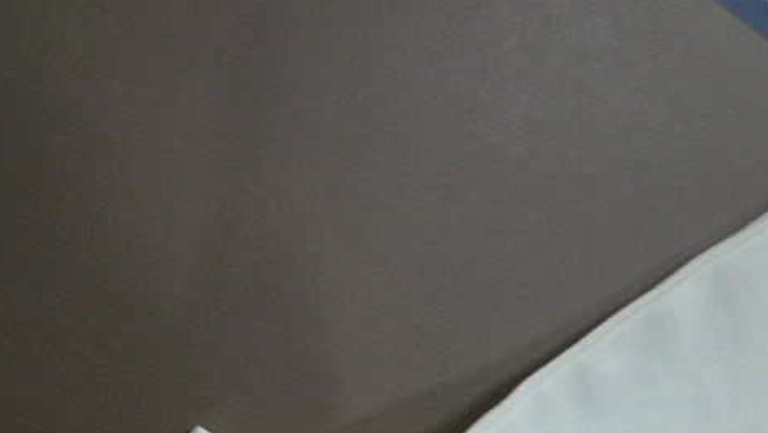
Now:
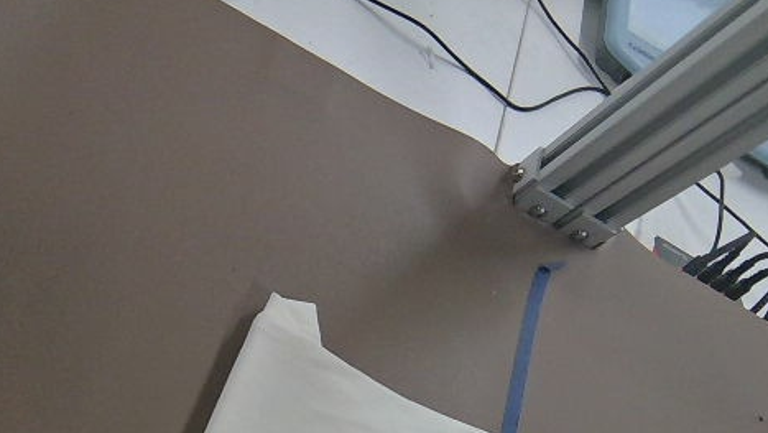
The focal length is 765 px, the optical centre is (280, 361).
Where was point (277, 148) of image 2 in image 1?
out of view
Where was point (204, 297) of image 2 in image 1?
out of view
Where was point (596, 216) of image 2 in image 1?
out of view
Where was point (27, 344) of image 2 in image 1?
out of view
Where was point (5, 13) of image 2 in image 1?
out of view
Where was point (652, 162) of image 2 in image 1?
out of view
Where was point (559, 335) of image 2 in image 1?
out of view
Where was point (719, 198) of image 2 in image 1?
out of view
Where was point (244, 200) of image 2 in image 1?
out of view
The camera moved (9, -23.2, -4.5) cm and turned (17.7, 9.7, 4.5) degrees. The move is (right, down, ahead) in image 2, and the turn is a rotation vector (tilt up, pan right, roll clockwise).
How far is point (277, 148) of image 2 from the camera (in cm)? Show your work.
Same point in image 1: out of view, so can't triangulate
Estimated depth ≈ 41.2 cm
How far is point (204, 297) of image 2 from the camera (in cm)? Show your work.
Same point in image 1: out of view, so can't triangulate
Estimated depth ≈ 36.9 cm
